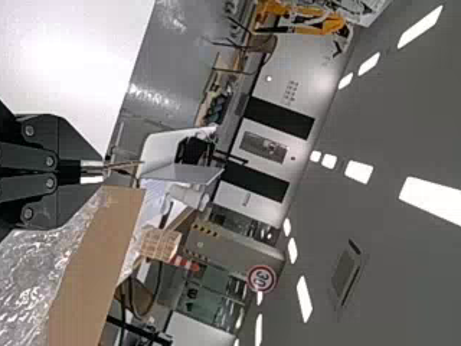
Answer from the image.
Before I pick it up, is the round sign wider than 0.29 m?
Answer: yep
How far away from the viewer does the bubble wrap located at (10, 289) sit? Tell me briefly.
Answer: I'd estimate 0.43 m.
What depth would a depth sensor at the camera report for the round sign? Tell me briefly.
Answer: Roughly 4.96 m from the viewpoint.
